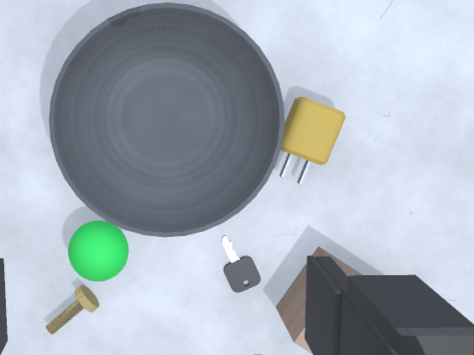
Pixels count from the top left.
(1) Forward distance along the approach axis, fingertips to the bowl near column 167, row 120?
Solution: About 268 mm
(2) What is the remaining forward travel for the fingers to reach the key?
Solution: About 267 mm
(3) how much do we translate the arm in the plane normal to the approach direction to target the plug
Solution: Right: 99 mm / up: 13 mm
